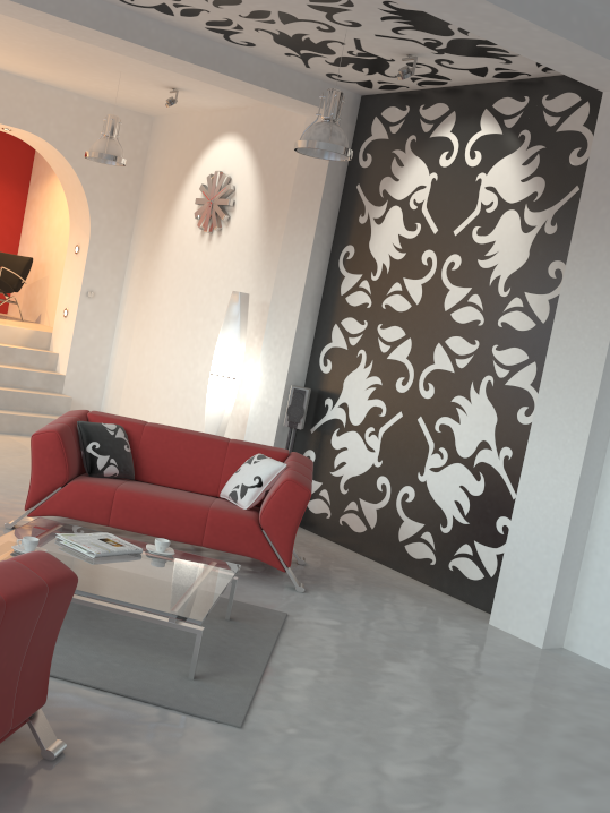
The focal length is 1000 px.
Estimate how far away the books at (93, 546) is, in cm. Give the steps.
Edges: (56, 536), (141, 553)
True size ≈ 45.1 cm
Size in the image = √((141 − 56)² + (553 − 536)²) = 87 px
Distance = focal length × true size ÷ size in the image = 1000 × 45.1 ÷ 87 = 518.4 cm
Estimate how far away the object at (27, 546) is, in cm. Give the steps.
Edges: (12, 547), (38, 541)
True size ≈ 12.9 cm
Size in the image = √((38 − 12)² + (547 − 541)²) = 27 px
Distance = focal length × true size ÷ size in the image = 1000 × 12.9 ÷ 27 = 477.8 cm
